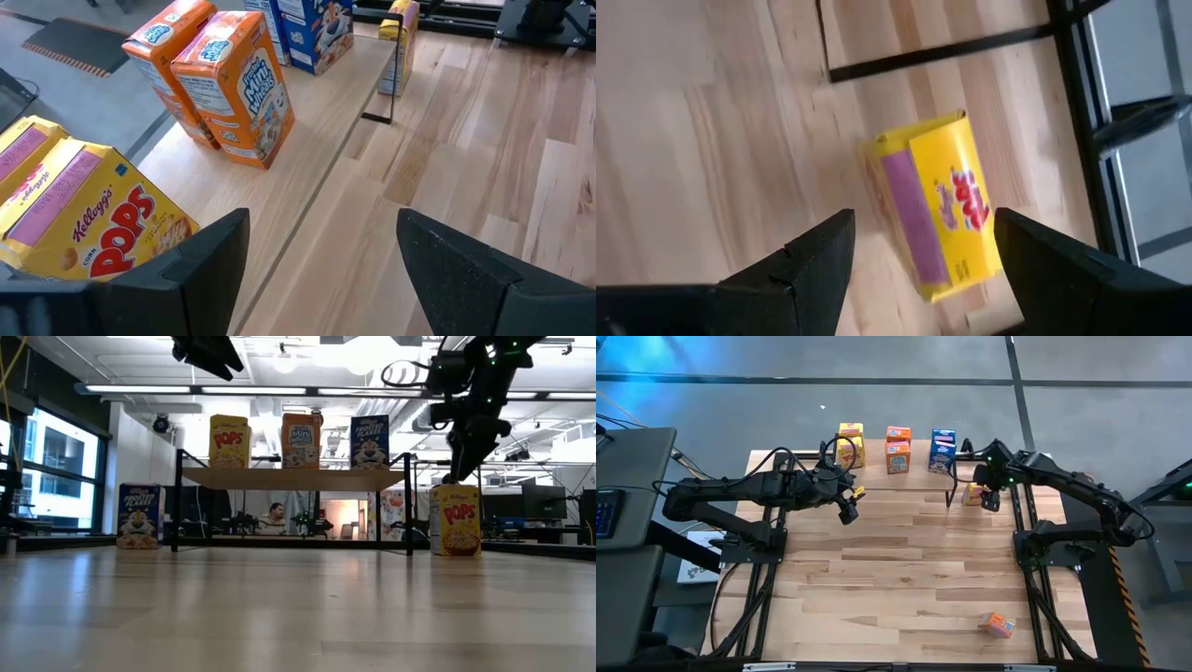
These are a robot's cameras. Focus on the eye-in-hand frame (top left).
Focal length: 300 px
Counting only the direction the gripper points, the yellow box at (84,219) is ahead of the jaw tips by 59 mm.
Relative to my fingers, the yellow box at (84,219) is on my left.
